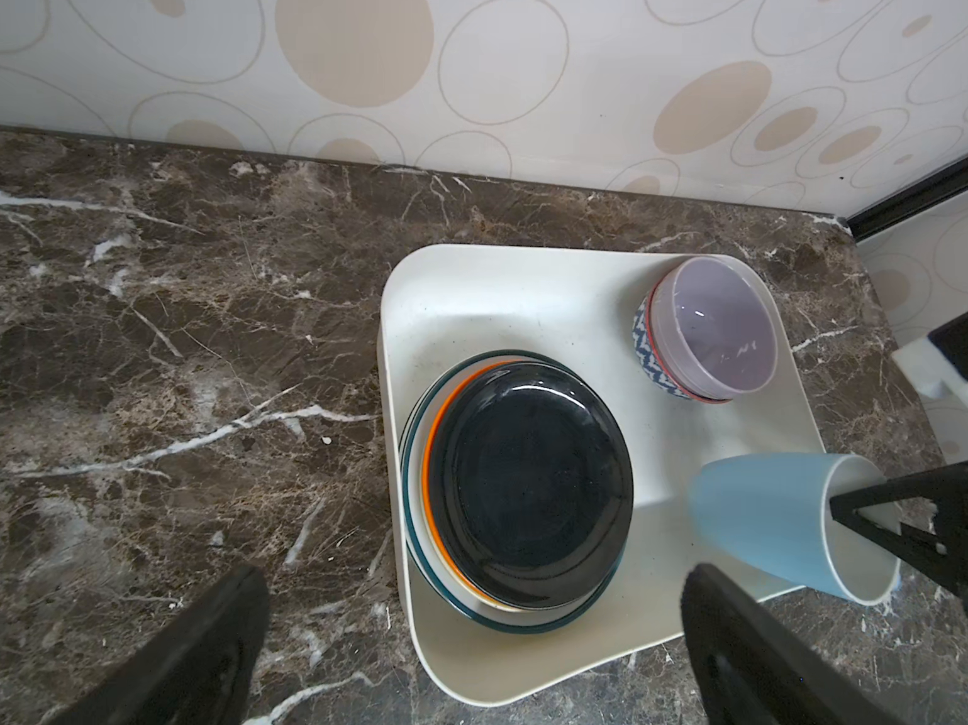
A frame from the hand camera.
Prompt: How far should I advance the hand so its fingertips are level with the off-white plastic bin seen at column 468, row 298?
(A) 45.2 cm (B) 27.6 cm
Response: (B)

Prompt: What's the distance from my viewpoint to the dark plate seen at column 531, row 487?
(A) 53.5 cm (B) 29.6 cm
Response: (B)

Prompt: Is the robot's tool lined up with the off-white plastic bin seen at column 468, row 298, allowing 1.5 cm of error?
(A) No (B) Yes
Response: (A)

Prompt: Is the dark plate seen at column 531, row 487 right of the gripper or left of it?
(A) left (B) right
Response: (B)

